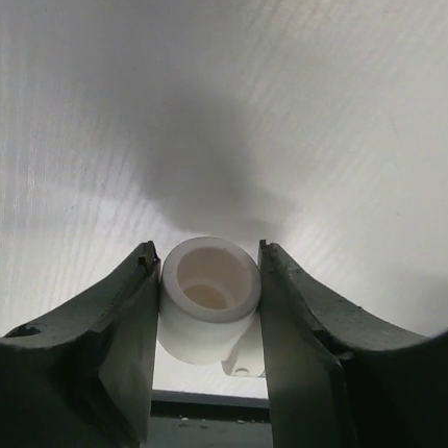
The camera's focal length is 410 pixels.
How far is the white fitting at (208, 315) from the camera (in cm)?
14.0
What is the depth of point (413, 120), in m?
0.146
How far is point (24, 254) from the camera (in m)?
0.168
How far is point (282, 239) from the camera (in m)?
0.180
